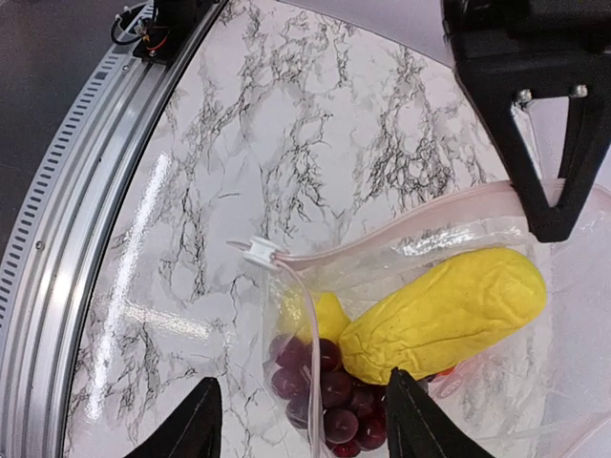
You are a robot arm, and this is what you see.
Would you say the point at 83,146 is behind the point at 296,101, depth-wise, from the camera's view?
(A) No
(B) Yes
A
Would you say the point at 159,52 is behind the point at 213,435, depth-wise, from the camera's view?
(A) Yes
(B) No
A
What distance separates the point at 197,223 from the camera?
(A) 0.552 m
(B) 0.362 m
B
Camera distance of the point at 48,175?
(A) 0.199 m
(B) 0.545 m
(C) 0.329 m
C
